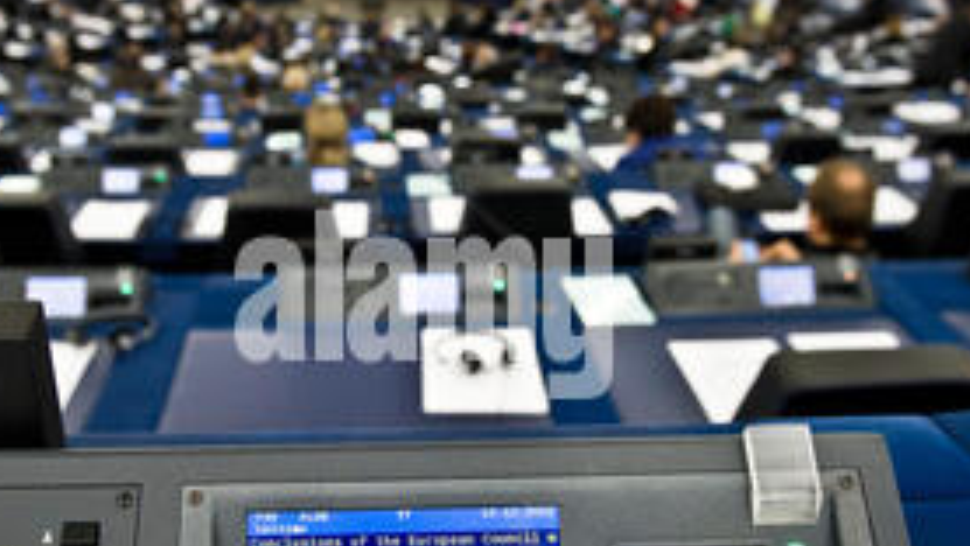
[request] What distance separates pixel <576, 540> from the camera?
[reply] 80.9 cm
[request] Which is more close to camera, the control panel at <758, 285> or pixel <463, 460>?
[reply] pixel <463, 460>
[request] How far into the scene is pixel <260, 481>, counting from the camera?
[reply] 81.0 cm
